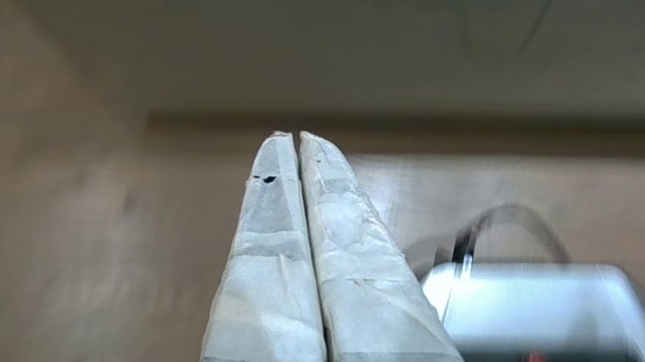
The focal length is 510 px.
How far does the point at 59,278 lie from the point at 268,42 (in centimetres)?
59.3

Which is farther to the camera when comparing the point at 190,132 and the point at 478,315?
the point at 190,132

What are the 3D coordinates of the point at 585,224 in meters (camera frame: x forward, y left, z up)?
(0.998, -0.470, -0.078)

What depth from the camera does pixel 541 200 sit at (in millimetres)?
1000

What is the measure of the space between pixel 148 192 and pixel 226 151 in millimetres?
163

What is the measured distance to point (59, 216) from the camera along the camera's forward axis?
898 mm

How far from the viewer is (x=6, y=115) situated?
0.929 metres

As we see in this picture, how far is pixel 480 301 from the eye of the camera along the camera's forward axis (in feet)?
2.262

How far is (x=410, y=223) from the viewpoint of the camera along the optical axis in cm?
96.6

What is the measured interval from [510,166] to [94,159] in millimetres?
782

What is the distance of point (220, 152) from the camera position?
0.950 metres

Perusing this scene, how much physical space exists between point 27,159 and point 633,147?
1148 mm

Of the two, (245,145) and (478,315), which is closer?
(478,315)

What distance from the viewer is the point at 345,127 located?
3.192ft

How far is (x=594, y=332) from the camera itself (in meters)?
0.693

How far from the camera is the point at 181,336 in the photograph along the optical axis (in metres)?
0.875

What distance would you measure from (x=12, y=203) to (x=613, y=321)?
0.974m

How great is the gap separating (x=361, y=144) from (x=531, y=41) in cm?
40.5

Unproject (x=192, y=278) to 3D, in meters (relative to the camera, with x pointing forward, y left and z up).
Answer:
(0.898, 0.234, -0.175)

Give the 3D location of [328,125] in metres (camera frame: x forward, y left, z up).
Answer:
(0.960, -0.009, 0.104)

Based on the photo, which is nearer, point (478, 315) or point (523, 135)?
point (478, 315)
